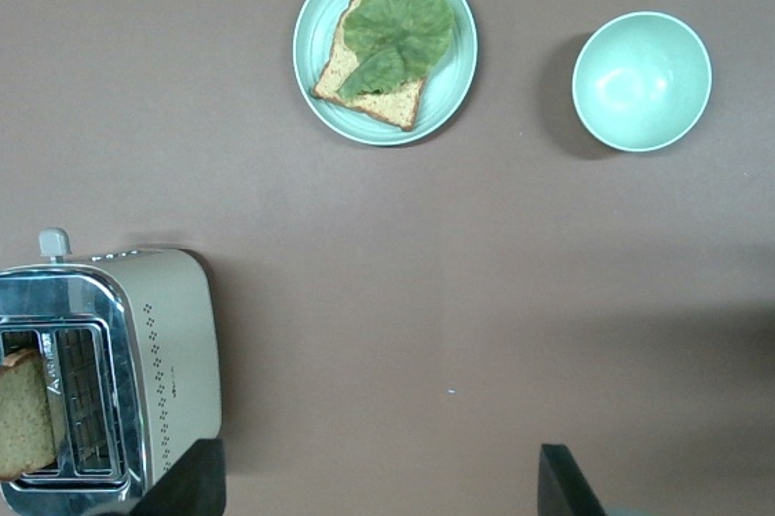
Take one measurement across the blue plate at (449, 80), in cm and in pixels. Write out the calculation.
True size ~ 19.8 cm
Opposite edges: (293, 49), (476, 49)
Size in the image = 476 - 293 = 183 px
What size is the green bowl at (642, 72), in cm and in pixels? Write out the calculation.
True size ~ 13.5 cm
Opposite edges: (642, 13), (642, 150)
Size in the image = 150 - 13 = 137 px
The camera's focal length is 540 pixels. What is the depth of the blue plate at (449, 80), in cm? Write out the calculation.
Distance from the camera = focal length * true size / size in the image = 540 * 19.8 / 183 = 58.4 cm
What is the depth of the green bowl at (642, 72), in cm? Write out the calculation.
Distance from the camera = focal length * true size / size in the image = 540 * 13.5 / 137 = 53.2 cm
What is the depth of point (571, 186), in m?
0.60
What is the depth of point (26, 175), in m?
0.64
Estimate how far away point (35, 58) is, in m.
0.62
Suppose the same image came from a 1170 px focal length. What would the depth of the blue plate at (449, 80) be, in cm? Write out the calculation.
Distance from the camera = focal length * true size / size in the image = 1170 * 19.8 / 183 = 126.6 cm
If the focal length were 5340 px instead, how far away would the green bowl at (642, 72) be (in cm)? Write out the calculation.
Distance from the camera = focal length * true size / size in the image = 5340 * 13.5 / 137 = 526.2 cm
